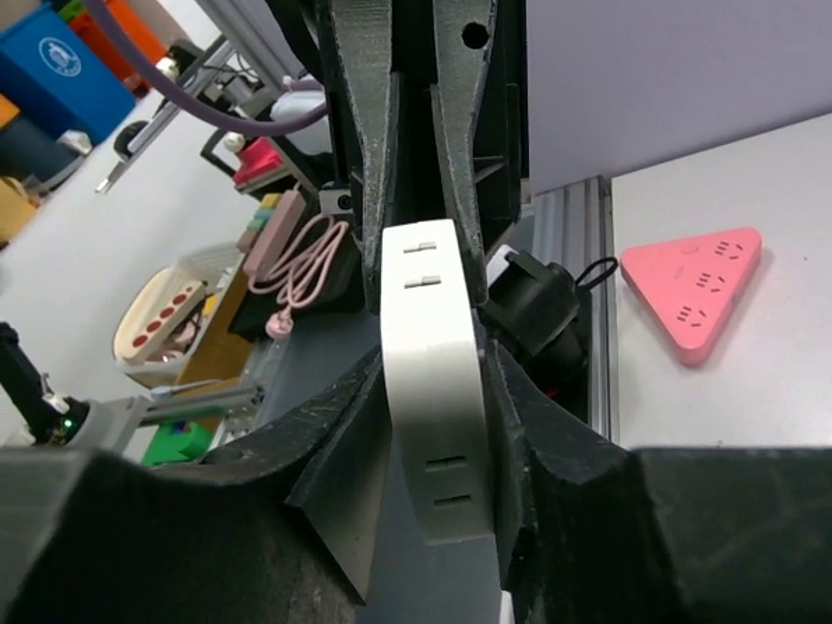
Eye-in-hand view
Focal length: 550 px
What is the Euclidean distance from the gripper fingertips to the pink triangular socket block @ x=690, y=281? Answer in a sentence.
The pink triangular socket block @ x=690, y=281 lies roughly 44.6 cm from the fingertips.
